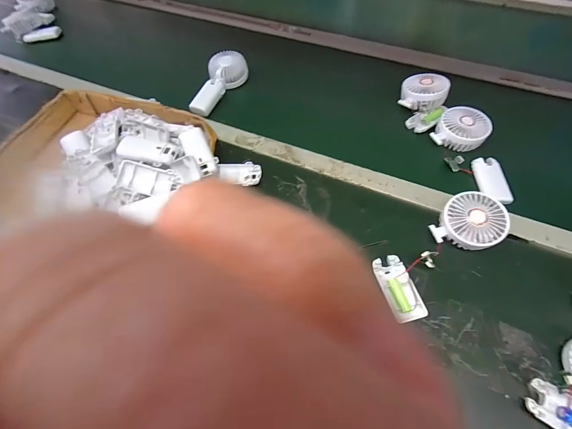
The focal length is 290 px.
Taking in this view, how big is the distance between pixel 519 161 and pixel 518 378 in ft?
1.63

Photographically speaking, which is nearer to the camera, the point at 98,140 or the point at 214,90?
the point at 98,140

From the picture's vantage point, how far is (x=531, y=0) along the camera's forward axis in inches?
32.90

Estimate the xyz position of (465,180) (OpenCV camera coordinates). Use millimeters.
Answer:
(328, -62, 525)

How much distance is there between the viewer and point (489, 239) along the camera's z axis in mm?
420

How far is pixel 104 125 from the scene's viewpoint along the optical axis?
521 millimetres

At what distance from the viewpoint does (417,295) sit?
0.41m

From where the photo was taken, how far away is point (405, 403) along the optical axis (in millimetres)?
368

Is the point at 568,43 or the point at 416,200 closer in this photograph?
the point at 416,200

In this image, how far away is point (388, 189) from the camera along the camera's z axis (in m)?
0.51

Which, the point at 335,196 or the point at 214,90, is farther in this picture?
the point at 214,90

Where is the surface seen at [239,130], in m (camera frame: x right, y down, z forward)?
(-0.096, -0.171, 0.588)

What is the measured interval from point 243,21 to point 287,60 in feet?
0.52

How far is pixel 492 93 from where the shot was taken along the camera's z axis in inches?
26.12

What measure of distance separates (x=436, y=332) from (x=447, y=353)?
0.088 feet

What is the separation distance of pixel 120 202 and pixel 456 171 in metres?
0.57

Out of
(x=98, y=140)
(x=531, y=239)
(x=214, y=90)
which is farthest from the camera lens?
(x=214, y=90)

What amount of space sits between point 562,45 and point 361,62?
1.993 feet

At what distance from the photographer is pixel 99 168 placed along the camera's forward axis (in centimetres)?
46.5

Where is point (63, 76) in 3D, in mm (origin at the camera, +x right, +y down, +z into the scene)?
(-523, -324, 673)

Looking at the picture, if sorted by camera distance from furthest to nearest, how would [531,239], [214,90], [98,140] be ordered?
1. [214,90]
2. [98,140]
3. [531,239]

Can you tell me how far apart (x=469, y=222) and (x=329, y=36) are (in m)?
0.63

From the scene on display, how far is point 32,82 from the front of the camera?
2.272 feet
